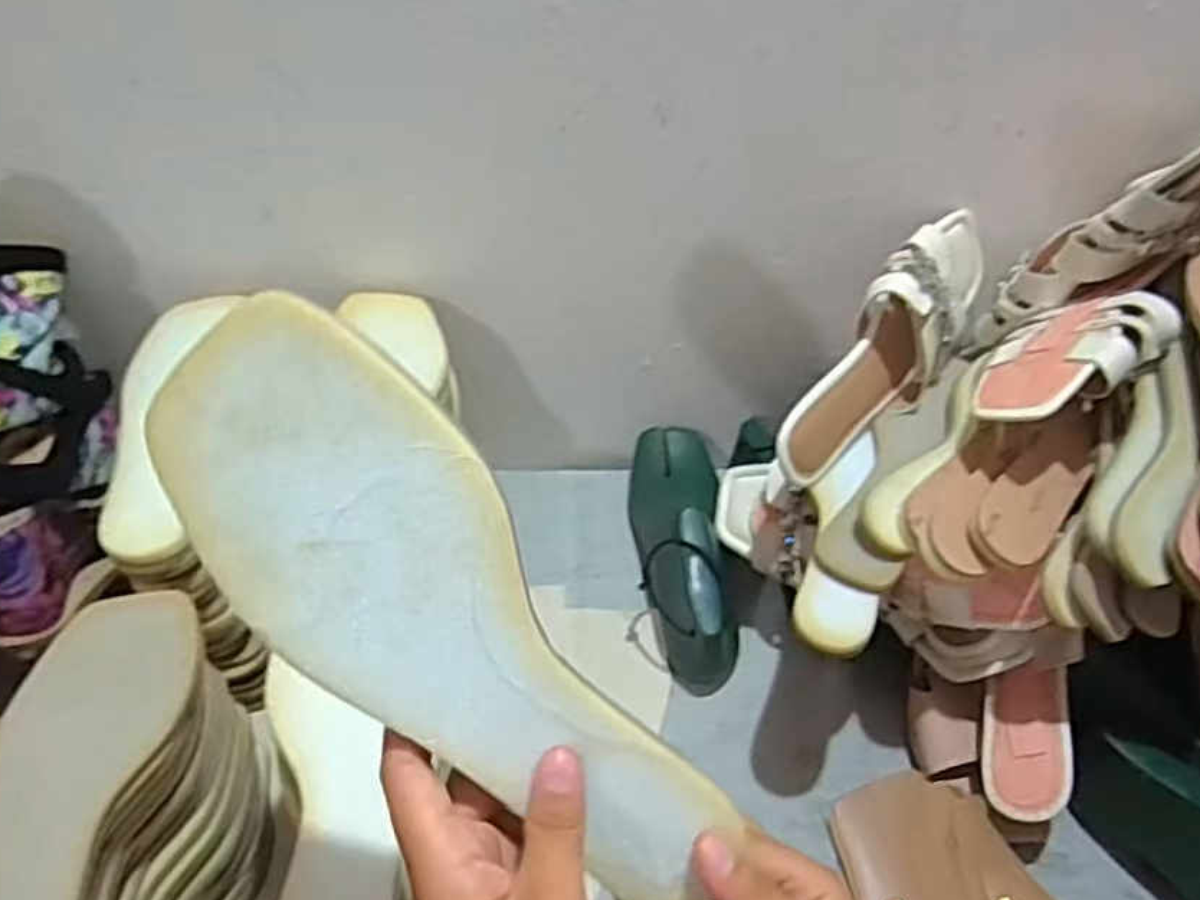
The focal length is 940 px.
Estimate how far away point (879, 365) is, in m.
0.658
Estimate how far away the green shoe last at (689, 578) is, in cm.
78.3
